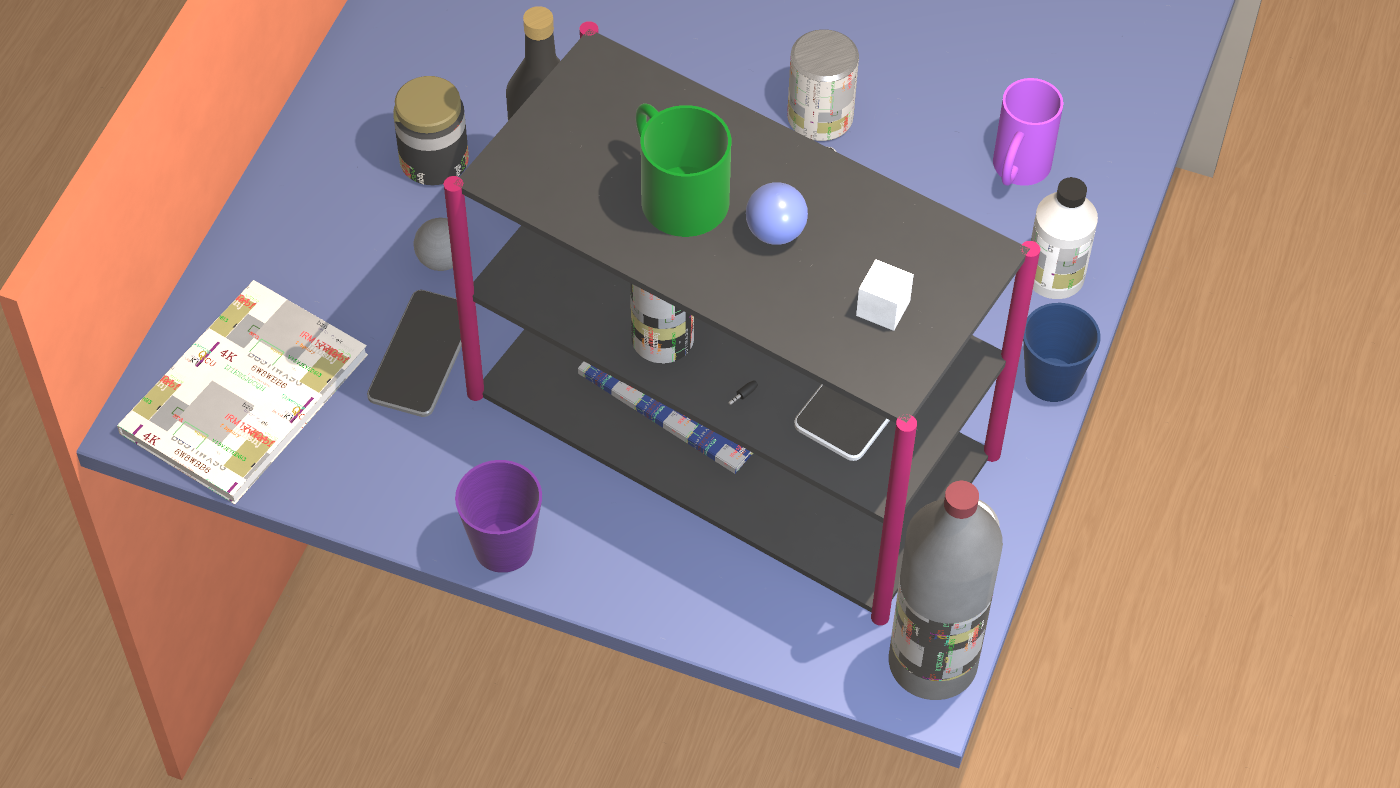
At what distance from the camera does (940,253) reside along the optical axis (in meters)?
2.489

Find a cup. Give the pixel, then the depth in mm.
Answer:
(1058, 349), 2840 mm

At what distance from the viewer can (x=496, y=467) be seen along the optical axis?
2669 millimetres

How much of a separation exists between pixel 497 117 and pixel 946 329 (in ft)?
2.552

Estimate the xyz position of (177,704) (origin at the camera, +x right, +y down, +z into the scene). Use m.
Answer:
(-0.637, 0.378, 3.307)

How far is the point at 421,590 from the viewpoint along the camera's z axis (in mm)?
3563

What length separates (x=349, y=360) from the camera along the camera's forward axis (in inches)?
111.21

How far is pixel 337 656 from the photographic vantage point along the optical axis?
138.13 inches

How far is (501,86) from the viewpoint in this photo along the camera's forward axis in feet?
10.014

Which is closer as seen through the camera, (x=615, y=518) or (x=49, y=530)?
(x=615, y=518)

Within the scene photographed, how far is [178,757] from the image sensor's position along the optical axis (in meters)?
3.371

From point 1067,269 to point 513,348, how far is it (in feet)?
1.929

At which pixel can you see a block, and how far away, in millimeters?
(884, 294), 2412 millimeters

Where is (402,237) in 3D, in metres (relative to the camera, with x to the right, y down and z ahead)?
(-0.322, -0.169, 2.935)

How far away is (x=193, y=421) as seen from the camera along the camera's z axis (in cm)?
278.1

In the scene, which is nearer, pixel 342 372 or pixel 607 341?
pixel 607 341

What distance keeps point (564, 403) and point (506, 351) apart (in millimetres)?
90

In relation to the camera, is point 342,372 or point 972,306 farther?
point 342,372

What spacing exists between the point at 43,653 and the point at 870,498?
1412 millimetres
